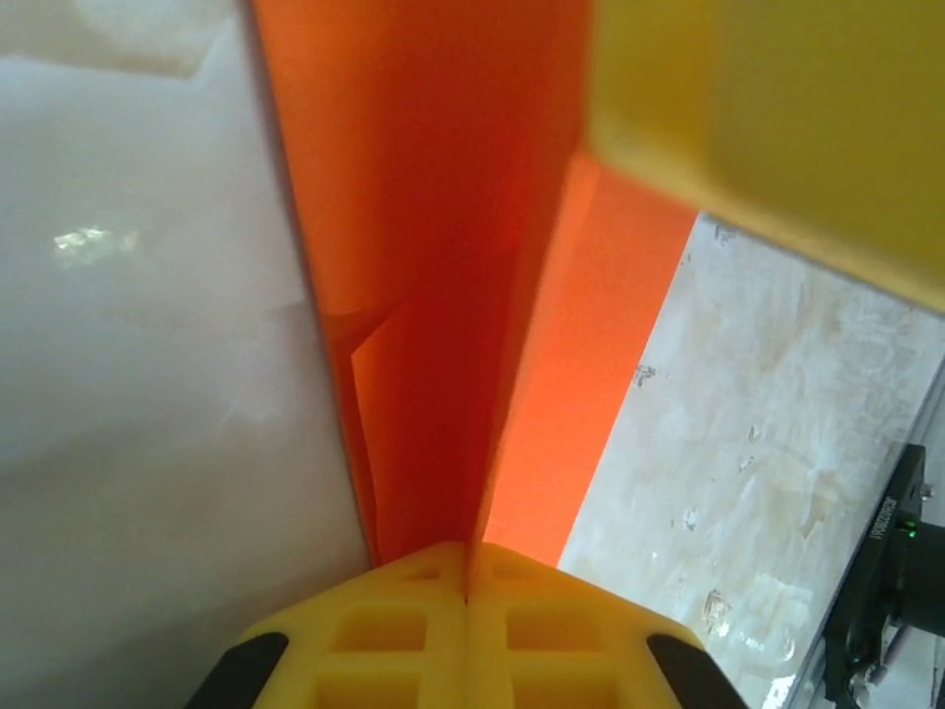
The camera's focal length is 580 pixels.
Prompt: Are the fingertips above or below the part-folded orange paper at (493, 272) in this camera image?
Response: below

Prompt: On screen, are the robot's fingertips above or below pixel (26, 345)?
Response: below

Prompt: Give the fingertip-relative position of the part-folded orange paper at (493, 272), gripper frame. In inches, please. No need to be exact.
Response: 0 inches to the right, 2 inches up, 1 inch forward

